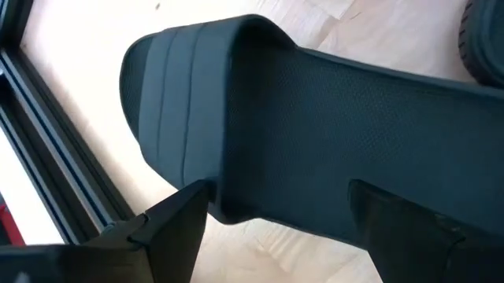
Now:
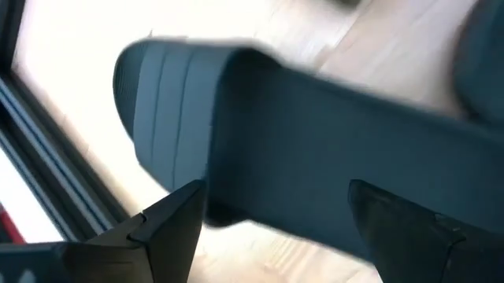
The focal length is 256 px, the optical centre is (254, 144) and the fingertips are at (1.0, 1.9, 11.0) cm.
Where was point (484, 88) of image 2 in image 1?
[501, 44]
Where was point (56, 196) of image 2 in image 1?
[56, 186]
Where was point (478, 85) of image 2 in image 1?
[494, 41]
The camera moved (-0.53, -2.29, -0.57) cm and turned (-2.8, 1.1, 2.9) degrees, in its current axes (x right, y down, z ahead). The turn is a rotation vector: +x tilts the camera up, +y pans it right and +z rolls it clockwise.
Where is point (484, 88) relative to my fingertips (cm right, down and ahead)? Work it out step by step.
Same point in image 1: (501, 44)
Lens distortion: small
With the camera's turn undone = (501, 44) rotated by (2.8, -1.1, -2.9) degrees = (491, 19)
Parallax in y = 19 − 88 = -69 px
Pixels from centre = 19 − 144 = -125 px
Depth = (focal length × move down − pixels from centre × move ahead) ÷ parallax = (256 × (-2.29) − (-125) × (-0.57)) ÷ (-69) = (-586.24 − 71.25) ÷ (-69) = -657.49 ÷ (-69) = 9.5 cm
Right of the camera = (x − centre x) × depth ÷ focal length = (484 − 254) × 9.5 ÷ 256 = 8.5 cm
Down from the camera = (y − centre y) × depth ÷ focal length = (88 − 144) × 9.5 ÷ 256 = -2.1 cm
Offset = (right, down, depth) − fingertips = (8.5, -2.1, 9.5) − (1.0, 1.9, 11.0) = (7.5, -4.0, -1.5) cm
Is that point where the fingertips would close? no
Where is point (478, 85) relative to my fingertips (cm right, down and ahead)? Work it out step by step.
Same point in image 1: (494, 41)
Lens distortion: small
With the camera's turn undone = (494, 41) rotated by (2.8, -1.1, -2.9) degrees = (484, 16)
Parallax in y = 16 − 85 = -69 px
Pixels from centre = 16 − 144 = -128 px
Depth = (focal length × move down − pixels from centre × move ahead) ÷ parallax = (256 × (-2.29) − (-128) × (-0.57)) ÷ (-69) = (-586.24 − 72.96) ÷ (-69) = -659.2 ÷ (-69) = 9.6 cm
Right of the camera = (x − centre x) × depth ÷ focal length = (478 − 254) × 9.6 ÷ 256 = 8.4 cm
Down from the camera = (y − centre y) × depth ÷ focal length = (85 − 144) × 9.6 ÷ 256 = -2.2 cm
Offset = (right, down, depth) − fingertips = (8.4, -2.2, 9.6) − (1.0, 1.9, 11.0) = (7.4, -4.1, -1.4) cm
Is that point where the fingertips would close? no
